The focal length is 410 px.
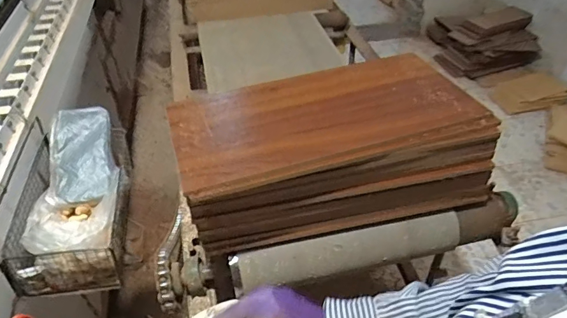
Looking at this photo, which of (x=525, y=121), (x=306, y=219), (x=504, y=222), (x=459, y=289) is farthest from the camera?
(x=525, y=121)

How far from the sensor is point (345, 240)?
0.71m

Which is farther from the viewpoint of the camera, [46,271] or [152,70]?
[152,70]

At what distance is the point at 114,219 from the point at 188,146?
0.15m

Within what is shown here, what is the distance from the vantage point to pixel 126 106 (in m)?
2.08

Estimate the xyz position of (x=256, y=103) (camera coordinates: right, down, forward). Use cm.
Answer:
(-4.8, -9.8, 72.8)

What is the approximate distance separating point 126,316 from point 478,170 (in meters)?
1.17

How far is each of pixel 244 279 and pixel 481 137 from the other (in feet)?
1.50

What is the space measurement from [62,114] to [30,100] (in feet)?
0.19

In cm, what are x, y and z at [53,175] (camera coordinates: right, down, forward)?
(-36.3, 2.7, 65.2)

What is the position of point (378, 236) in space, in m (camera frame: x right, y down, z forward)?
(0.167, 0.136, 0.727)

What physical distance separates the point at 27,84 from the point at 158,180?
3.988 feet

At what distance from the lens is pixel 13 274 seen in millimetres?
536

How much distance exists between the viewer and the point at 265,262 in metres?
0.69

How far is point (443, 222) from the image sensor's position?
75.5 cm

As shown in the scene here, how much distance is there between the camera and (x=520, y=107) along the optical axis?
237.1 cm

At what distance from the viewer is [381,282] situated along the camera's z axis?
1390mm

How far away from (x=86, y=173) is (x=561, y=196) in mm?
1987

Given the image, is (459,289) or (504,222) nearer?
(459,289)

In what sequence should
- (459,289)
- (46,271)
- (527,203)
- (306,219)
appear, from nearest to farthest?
(459,289) < (46,271) < (306,219) < (527,203)

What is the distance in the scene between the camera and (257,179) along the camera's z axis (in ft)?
1.90

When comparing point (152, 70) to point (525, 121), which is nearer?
point (525, 121)

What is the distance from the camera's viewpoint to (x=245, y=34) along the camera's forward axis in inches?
51.06
